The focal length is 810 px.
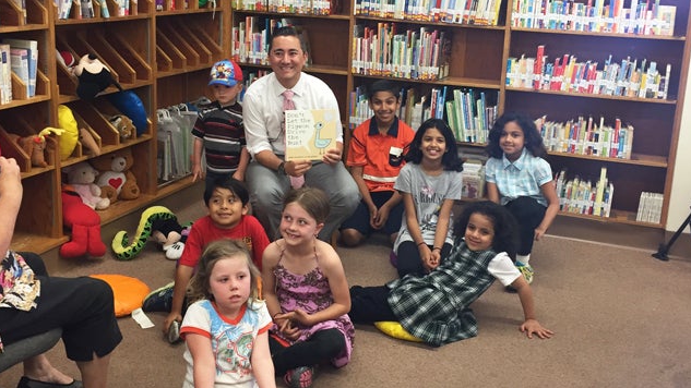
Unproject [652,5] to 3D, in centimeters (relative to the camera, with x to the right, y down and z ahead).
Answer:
(171, -105, 452)

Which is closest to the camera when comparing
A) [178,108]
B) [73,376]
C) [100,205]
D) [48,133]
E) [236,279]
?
[236,279]

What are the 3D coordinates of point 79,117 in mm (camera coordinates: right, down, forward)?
(-1351, -390, 4120)

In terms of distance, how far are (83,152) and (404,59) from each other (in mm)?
1952

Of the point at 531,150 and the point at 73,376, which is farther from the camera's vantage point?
the point at 531,150

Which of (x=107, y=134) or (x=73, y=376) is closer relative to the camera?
(x=73, y=376)

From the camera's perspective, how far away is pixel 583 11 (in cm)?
456

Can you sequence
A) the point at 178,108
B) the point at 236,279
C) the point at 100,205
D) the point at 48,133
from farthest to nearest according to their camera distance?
the point at 178,108 > the point at 100,205 > the point at 48,133 > the point at 236,279

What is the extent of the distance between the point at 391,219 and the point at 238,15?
1871 mm

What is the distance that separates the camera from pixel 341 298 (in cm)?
305

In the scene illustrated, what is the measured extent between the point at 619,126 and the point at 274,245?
2504 mm

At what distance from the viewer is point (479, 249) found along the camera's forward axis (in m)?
3.42

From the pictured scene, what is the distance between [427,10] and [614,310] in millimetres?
2080

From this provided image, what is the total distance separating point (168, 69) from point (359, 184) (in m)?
1.38

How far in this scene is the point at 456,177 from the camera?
4.05 m

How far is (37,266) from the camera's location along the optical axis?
2.54 m

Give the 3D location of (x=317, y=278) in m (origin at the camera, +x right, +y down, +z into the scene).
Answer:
(-0.11, 0.32, 3.06)

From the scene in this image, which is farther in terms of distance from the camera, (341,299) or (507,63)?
(507,63)

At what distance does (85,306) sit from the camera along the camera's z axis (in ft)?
7.77

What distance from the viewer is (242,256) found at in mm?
2428

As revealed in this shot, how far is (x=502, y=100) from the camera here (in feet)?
15.7

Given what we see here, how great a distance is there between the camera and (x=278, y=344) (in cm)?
301

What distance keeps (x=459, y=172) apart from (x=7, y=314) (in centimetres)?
242
